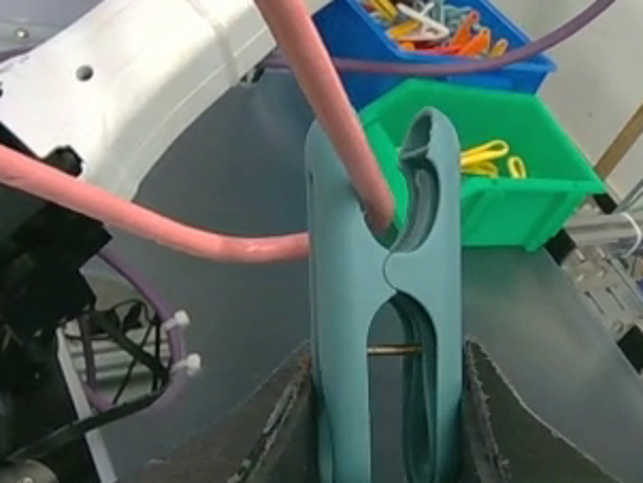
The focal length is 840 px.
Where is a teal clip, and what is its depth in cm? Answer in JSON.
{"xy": [358, 273], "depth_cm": 12.5}
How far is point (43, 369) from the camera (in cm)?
40.8
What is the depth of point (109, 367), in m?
0.455
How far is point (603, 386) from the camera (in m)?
0.643
